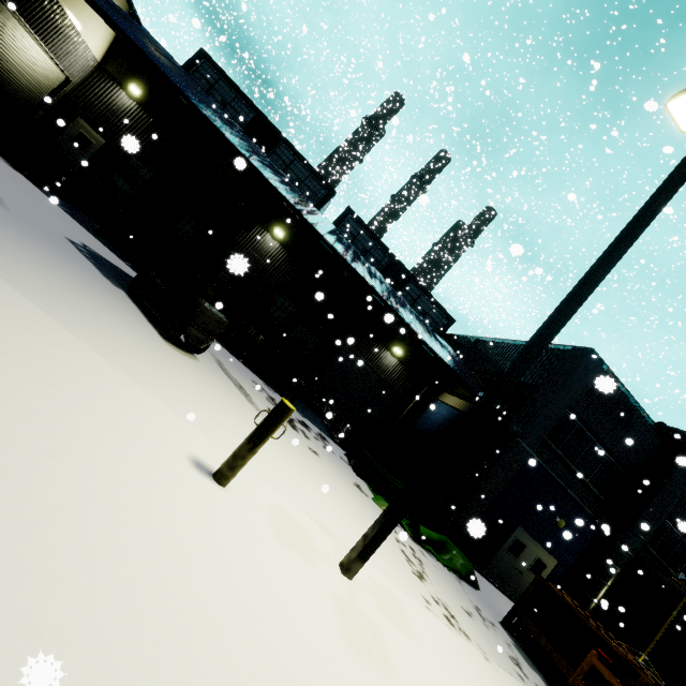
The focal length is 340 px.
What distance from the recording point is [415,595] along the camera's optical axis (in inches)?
244

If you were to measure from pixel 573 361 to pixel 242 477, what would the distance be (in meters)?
15.2

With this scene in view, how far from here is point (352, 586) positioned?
14.0 feet

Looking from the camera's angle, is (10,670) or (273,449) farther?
(273,449)

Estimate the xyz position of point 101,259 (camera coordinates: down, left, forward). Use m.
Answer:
(-2.27, 6.62, 9.39)

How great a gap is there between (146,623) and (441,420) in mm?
18679

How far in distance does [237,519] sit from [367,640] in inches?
71.2

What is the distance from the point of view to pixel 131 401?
3.90 meters

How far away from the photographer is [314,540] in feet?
14.8

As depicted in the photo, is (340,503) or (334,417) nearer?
(340,503)

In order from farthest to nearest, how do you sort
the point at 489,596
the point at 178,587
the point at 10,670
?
the point at 489,596 > the point at 178,587 > the point at 10,670

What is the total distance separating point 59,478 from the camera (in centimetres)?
231

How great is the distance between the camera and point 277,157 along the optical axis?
21.2 m

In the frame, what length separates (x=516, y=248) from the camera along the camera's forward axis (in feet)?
15.4

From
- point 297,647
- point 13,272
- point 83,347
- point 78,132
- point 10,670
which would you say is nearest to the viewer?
point 10,670

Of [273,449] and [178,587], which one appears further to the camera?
[273,449]

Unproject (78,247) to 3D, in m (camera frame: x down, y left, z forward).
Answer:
(-2.43, 6.68, 8.67)

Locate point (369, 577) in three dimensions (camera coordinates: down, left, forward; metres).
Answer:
(3.32, -0.37, 4.86)

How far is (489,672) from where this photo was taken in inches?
211

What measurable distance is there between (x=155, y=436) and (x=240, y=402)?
4.45 meters

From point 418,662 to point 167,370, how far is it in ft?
18.3

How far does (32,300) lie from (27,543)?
3895 millimetres

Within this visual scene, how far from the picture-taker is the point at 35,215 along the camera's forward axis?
803cm
